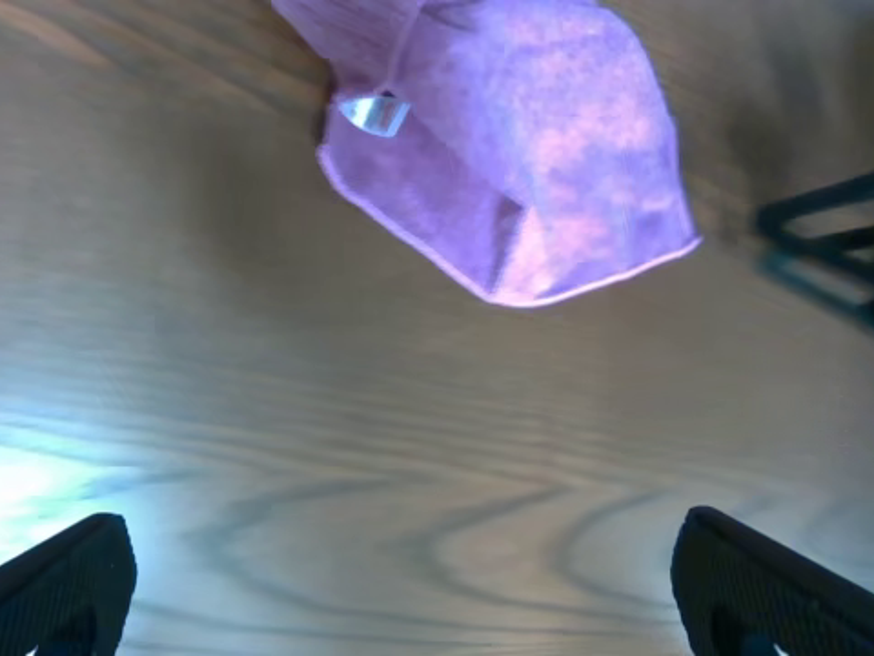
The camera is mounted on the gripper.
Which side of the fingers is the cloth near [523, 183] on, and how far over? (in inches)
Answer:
2.7in to the right
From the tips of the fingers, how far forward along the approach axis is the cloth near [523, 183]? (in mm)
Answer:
236mm
